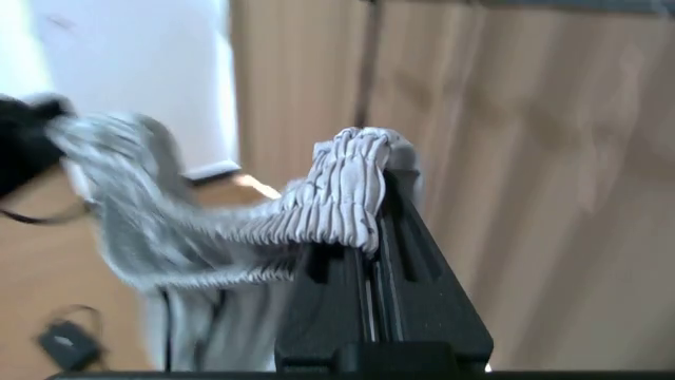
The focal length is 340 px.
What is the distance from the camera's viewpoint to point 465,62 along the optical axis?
84.6 centimetres

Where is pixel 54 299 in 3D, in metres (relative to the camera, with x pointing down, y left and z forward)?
(0.416, 1.106, 1.324)

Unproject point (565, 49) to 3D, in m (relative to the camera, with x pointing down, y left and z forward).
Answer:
(-0.296, -0.471, 0.703)

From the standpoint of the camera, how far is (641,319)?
789mm

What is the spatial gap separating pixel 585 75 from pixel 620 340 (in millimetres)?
645

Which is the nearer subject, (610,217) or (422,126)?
(610,217)

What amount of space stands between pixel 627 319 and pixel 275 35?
134.6 centimetres

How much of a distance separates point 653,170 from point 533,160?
21.6 cm

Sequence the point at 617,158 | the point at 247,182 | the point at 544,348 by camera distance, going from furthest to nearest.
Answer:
the point at 247,182 > the point at 544,348 > the point at 617,158

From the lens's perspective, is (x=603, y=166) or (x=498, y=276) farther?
(x=498, y=276)

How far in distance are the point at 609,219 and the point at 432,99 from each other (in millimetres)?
499

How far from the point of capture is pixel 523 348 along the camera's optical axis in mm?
1030

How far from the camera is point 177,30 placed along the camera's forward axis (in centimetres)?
165.0

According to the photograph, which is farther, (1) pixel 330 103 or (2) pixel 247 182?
(2) pixel 247 182

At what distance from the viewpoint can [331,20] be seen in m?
1.060

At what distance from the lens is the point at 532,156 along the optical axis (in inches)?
32.23

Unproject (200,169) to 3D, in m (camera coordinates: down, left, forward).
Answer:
(-0.144, 0.852, 2.145)

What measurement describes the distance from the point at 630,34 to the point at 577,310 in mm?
648

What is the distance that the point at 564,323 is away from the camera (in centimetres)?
91.0

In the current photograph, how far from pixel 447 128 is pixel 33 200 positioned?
2199 mm

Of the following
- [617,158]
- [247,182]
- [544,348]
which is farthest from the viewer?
[247,182]

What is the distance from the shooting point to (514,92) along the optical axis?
805 mm

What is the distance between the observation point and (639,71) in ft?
2.113
